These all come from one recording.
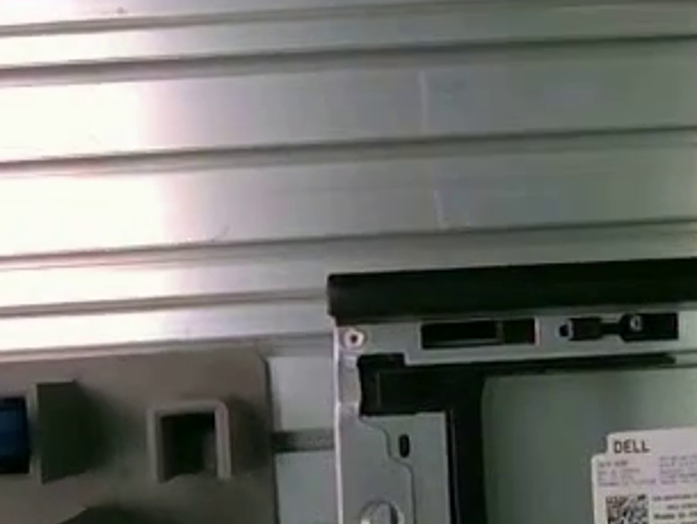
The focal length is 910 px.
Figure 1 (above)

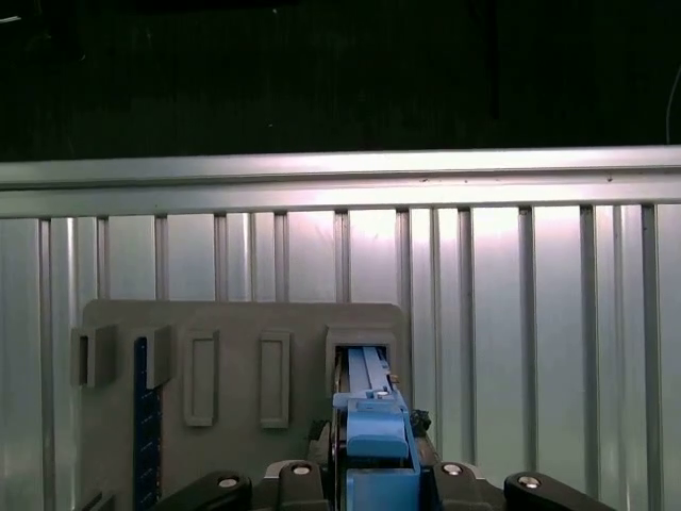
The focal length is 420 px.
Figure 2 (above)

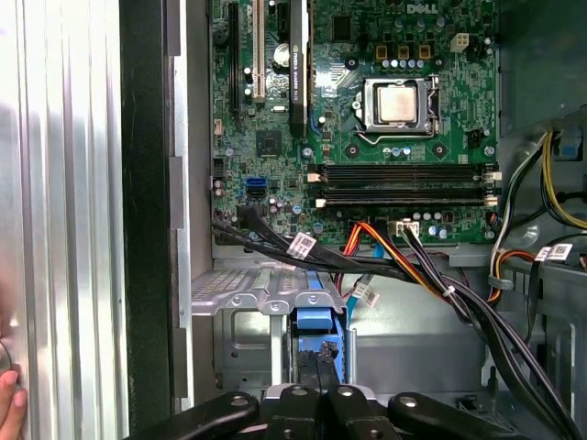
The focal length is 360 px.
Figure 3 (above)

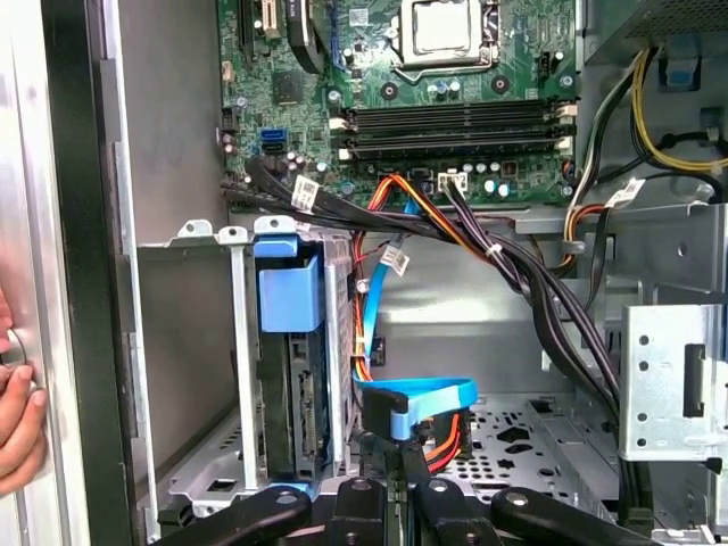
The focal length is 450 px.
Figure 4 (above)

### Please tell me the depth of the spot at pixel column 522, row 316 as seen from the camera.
332 mm

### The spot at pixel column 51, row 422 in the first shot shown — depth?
343 mm

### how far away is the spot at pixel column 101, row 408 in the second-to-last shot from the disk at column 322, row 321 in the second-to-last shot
285 mm

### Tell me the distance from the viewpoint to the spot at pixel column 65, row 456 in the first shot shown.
351 mm

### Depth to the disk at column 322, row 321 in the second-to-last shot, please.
169 mm

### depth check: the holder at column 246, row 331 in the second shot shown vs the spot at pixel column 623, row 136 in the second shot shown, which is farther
the spot at pixel column 623, row 136 in the second shot shown

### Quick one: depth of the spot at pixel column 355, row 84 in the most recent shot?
311 mm

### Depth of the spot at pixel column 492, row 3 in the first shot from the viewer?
390 mm

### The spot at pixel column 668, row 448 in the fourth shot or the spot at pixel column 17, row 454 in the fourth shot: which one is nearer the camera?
the spot at pixel column 668, row 448 in the fourth shot

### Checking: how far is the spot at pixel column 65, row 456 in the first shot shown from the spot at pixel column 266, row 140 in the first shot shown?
151 mm

